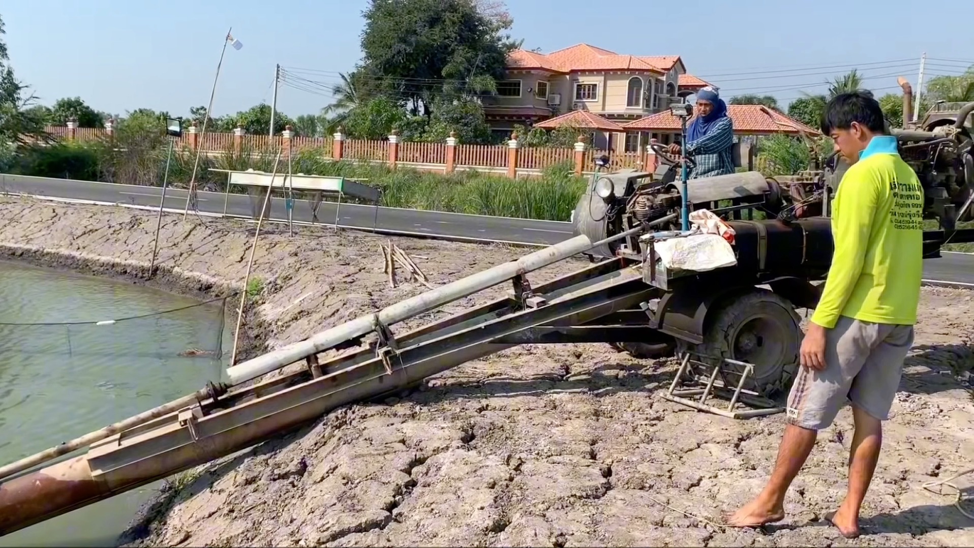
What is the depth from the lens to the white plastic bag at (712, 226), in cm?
521.1
